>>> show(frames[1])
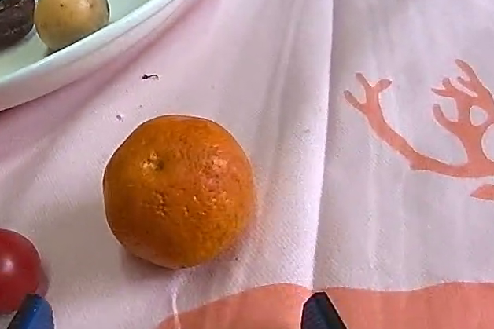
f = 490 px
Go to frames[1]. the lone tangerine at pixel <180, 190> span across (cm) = 4.5
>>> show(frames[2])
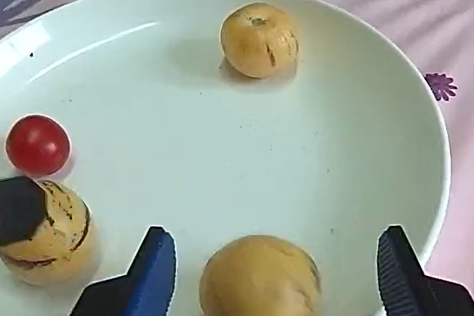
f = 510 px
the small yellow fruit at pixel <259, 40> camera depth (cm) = 25.9
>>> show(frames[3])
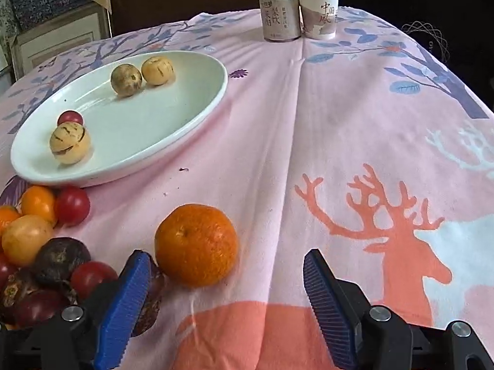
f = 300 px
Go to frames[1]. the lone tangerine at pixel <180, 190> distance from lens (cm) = 13.3
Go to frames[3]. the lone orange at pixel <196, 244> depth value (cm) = 14.7
